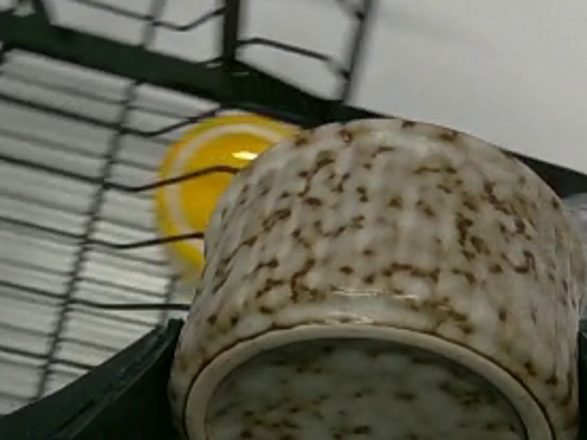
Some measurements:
- Is the beige-brown speckled cup at (x=377, y=330) nearer the camera than the surface at (x=49, y=290), or is it the reverse?
= beige-brown speckled cup at (x=377, y=330)
- How far away does the surface at (x=26, y=311) sit from the point where this was shot in cm? Just the number.
= 49.4
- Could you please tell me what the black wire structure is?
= It appears to be a dish rack.
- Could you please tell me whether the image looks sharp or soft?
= Somewhat soft and grainy.
- Estimate, in the real 3D scene, the distance from the surface at (x=66, y=160) to the surface at (x=94, y=179). Give it in cm. Just the number.
= 2.0
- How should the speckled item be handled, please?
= Please grip it gently but securely and avoid knocking it against the metal wires, as it looks like breakable ceramic.
